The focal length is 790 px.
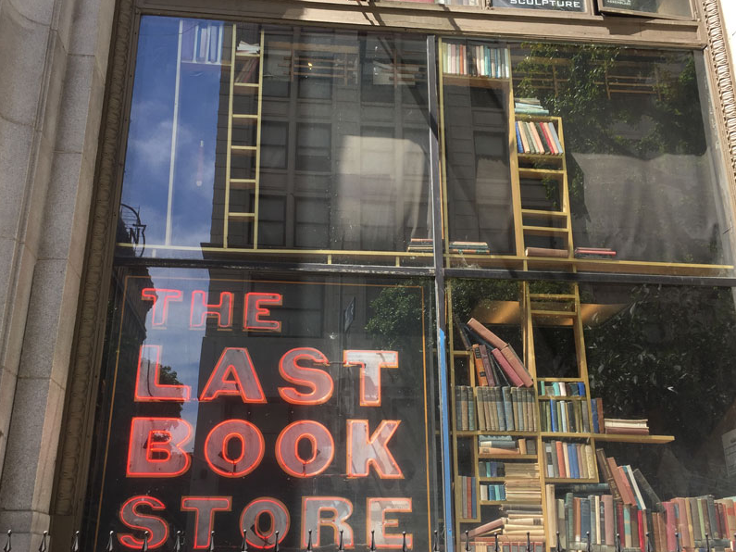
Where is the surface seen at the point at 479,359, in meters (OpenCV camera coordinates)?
(1.14, 0.86, 8.11)

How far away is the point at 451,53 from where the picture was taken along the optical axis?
9.47 metres

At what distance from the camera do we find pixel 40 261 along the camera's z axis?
7.35 metres

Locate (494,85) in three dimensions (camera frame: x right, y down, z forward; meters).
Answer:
(1.49, -2.24, 9.35)

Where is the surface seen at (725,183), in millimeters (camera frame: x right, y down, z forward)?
(4119, -1061, 9160)

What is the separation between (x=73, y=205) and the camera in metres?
7.61

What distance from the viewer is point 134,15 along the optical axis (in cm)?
921

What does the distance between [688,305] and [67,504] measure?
6582 mm

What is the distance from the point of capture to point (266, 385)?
25.5 feet

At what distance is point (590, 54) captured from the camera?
9664 millimetres

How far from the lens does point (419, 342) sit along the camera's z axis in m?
8.12

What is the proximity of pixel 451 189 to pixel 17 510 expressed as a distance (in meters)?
5.35

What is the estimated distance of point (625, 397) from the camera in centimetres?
805

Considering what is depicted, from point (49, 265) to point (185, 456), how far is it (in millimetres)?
2188

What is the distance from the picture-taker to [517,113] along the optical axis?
9220 mm

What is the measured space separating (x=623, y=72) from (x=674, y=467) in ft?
15.5

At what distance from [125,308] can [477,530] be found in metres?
4.07

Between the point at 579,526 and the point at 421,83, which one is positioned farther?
the point at 421,83

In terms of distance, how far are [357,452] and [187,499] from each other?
1.65 m

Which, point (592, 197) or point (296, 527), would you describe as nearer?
point (296, 527)

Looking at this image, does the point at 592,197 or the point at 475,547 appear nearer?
the point at 475,547
